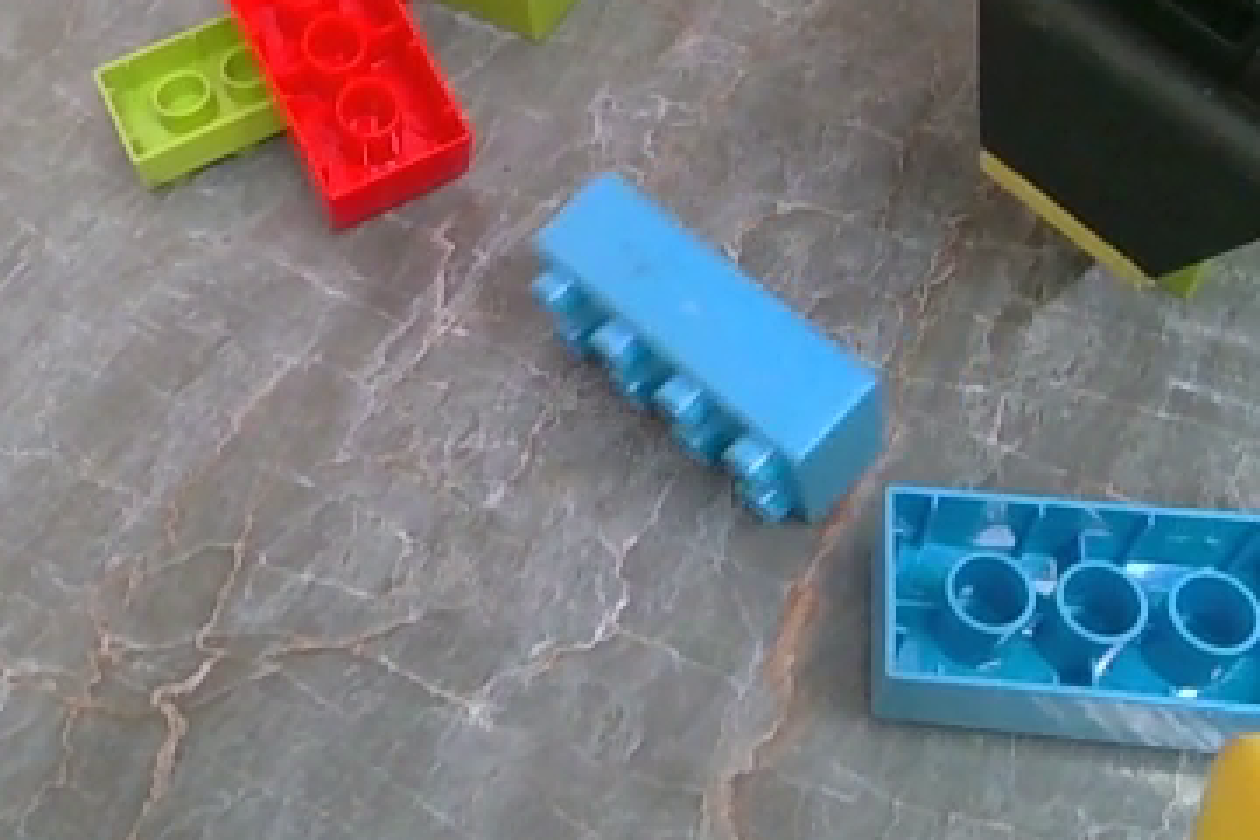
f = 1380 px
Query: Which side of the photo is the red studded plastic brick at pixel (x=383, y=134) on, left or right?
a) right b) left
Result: b
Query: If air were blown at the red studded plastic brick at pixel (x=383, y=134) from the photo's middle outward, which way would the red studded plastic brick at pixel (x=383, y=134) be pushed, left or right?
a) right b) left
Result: b
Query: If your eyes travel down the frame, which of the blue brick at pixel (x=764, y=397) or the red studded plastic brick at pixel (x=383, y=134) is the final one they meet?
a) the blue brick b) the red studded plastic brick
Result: a
